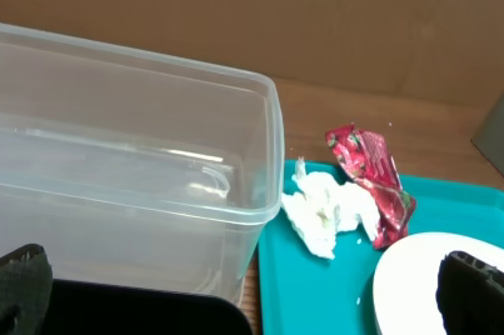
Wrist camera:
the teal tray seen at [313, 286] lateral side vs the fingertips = right
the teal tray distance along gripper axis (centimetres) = 14.5
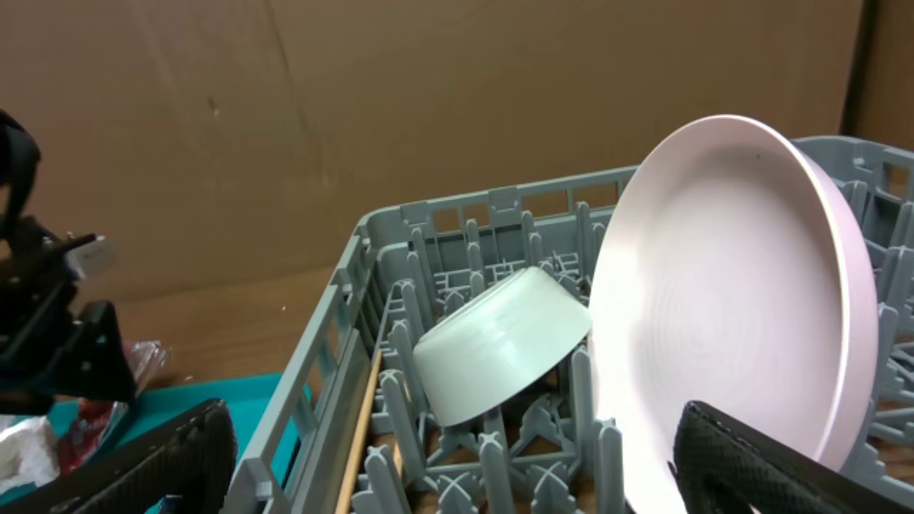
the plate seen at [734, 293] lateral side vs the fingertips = right
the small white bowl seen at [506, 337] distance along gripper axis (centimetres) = 12.8
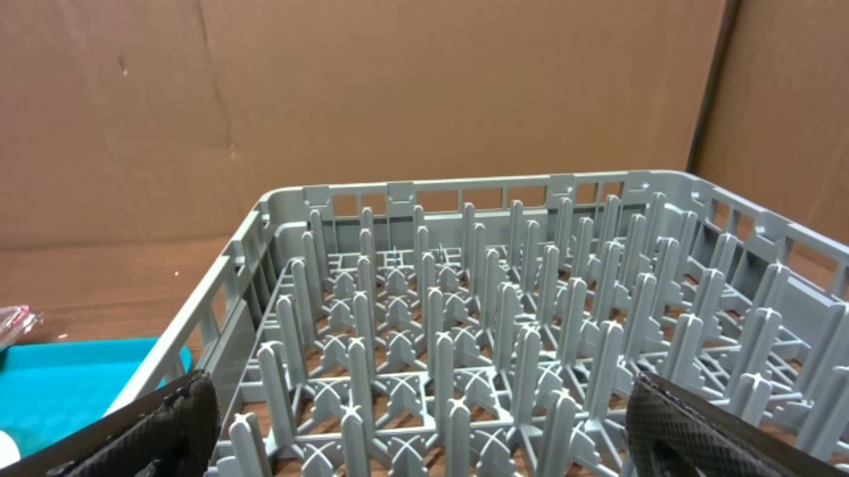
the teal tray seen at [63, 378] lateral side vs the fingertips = left
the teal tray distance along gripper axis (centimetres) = 20.0
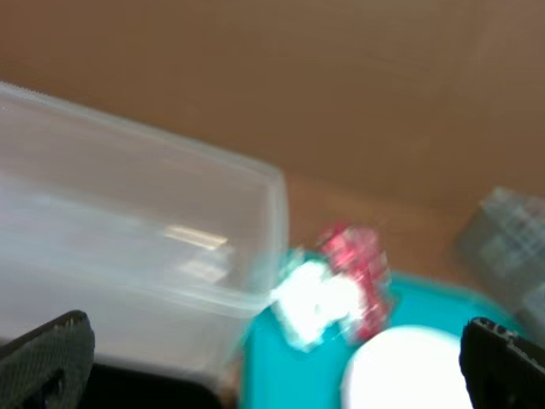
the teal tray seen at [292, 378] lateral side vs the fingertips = right
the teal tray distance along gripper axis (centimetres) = 13.2
